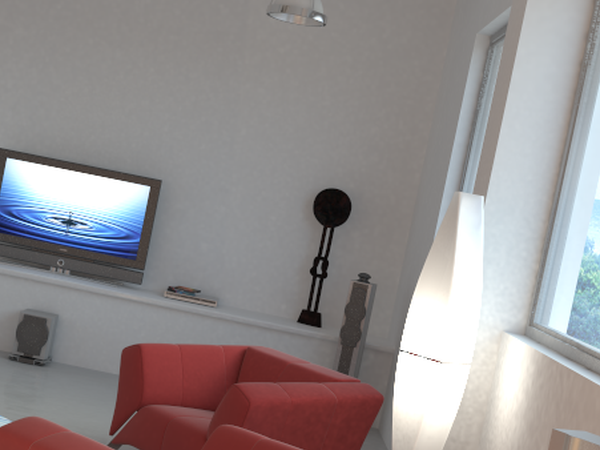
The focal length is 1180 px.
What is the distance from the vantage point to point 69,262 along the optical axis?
9538 mm

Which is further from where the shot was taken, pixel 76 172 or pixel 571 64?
pixel 76 172

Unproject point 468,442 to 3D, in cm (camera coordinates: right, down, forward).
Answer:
(79, 102, 556)

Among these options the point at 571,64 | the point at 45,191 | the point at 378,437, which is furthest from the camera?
the point at 45,191

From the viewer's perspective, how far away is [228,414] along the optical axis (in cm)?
568

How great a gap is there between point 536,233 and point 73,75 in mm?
5305

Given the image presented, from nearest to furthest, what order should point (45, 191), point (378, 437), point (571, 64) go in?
point (571, 64) → point (378, 437) → point (45, 191)

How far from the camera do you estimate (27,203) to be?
31.2ft

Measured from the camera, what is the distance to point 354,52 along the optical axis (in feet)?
32.2

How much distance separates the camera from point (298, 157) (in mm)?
9812

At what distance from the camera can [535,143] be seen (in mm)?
5542

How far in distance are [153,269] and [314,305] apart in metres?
1.38

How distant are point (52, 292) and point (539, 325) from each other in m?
4.87

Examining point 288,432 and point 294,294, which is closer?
point 288,432

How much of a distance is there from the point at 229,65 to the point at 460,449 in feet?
16.5

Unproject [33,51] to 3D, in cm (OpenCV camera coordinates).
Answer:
(-222, -145, 974)

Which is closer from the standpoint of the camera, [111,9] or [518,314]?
[518,314]

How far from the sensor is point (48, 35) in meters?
9.74

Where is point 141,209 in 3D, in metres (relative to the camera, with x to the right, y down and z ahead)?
(-1.29, -0.12, 9.55)

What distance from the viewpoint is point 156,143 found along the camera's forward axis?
9.78m

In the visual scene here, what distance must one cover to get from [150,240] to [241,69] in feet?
5.26

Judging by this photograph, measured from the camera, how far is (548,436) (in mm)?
4418

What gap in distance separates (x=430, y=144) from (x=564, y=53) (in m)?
4.09
